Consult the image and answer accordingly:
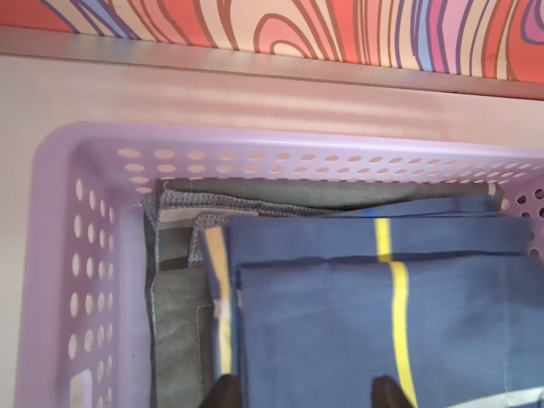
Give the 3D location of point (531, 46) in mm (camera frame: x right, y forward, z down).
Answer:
(286, 321, -162)

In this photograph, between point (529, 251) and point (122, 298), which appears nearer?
point (122, 298)

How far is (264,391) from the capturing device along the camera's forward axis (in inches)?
6.19

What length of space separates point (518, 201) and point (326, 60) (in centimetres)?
21.4

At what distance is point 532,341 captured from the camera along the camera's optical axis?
202 millimetres

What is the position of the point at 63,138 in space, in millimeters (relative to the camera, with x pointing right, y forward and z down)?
(-81, 134, -24)

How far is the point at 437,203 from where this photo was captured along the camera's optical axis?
0.218 metres

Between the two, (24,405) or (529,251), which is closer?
(24,405)

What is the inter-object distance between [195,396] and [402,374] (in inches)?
4.72

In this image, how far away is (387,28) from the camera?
0.279 meters

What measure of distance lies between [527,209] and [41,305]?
0.326m

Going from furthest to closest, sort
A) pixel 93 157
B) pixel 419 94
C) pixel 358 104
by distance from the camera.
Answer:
pixel 419 94 → pixel 358 104 → pixel 93 157

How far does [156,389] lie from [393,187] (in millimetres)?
182

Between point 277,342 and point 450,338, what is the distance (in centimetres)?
11.7

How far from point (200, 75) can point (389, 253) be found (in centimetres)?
19.0

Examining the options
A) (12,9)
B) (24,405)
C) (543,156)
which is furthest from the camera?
(12,9)

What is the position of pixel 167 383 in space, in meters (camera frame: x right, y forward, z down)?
(-0.051, 0.158, 0.083)

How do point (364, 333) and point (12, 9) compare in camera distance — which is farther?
point (12, 9)

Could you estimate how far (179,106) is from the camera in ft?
0.795

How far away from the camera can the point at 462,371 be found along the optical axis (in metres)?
0.188

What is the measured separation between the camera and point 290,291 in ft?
0.569

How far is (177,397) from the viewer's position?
0.515ft

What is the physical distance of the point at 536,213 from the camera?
238mm
